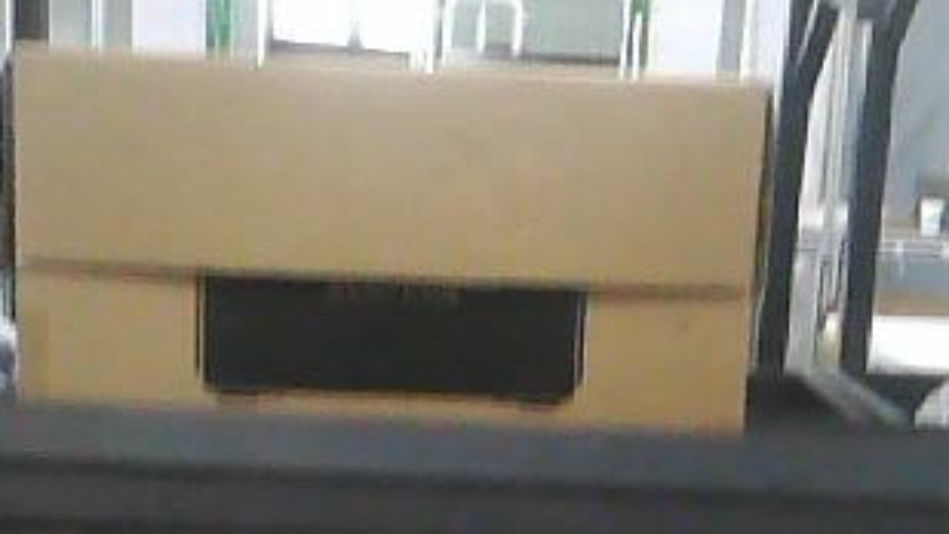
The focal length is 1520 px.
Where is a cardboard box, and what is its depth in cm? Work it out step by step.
Location: (477, 247)
Edges: (15, 222), (754, 261)
Span in the image = sqrt((754 - 15)**2 + (261 - 222)**2) = 740 px
Real span ~ 46.5 cm
Distance = focal length * real span / span in the image = 1520 * 46.5 / 740 = 95.5 cm
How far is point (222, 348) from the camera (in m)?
0.964
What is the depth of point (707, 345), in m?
0.975
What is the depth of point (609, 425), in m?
0.979
